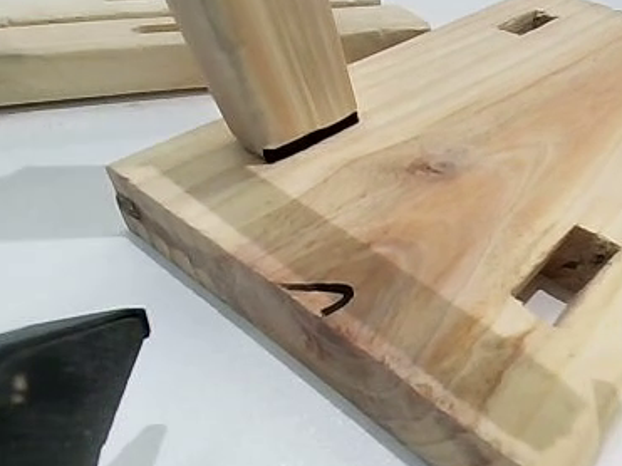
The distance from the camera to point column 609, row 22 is 24 cm.
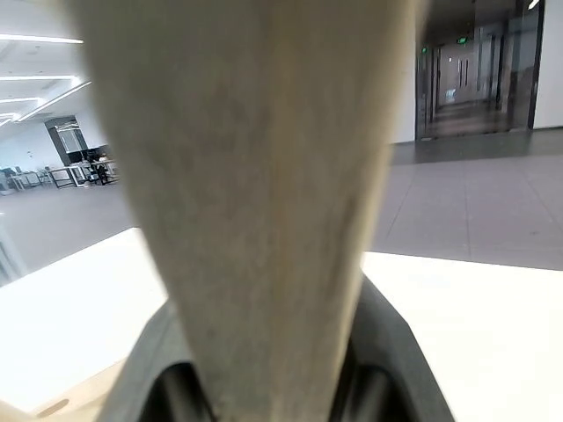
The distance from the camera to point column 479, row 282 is 32 cm.
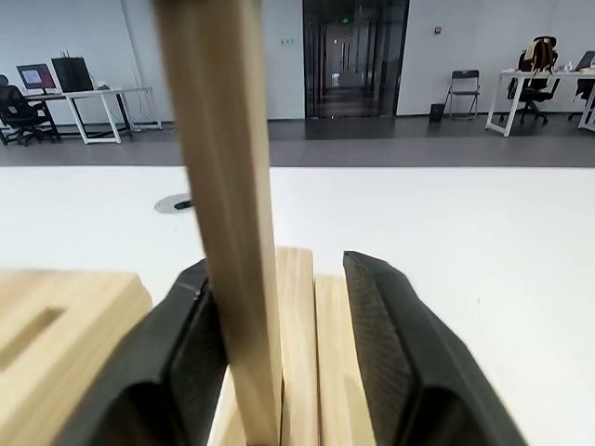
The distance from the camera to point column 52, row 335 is 12 cm.
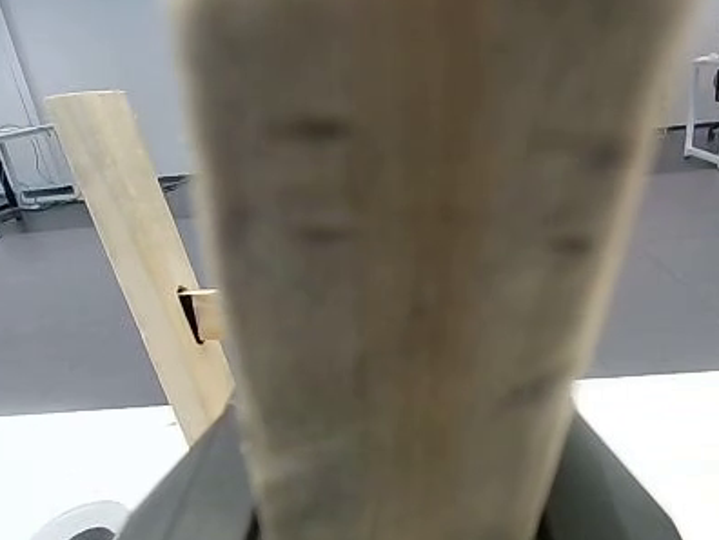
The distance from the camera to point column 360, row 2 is 4 cm.
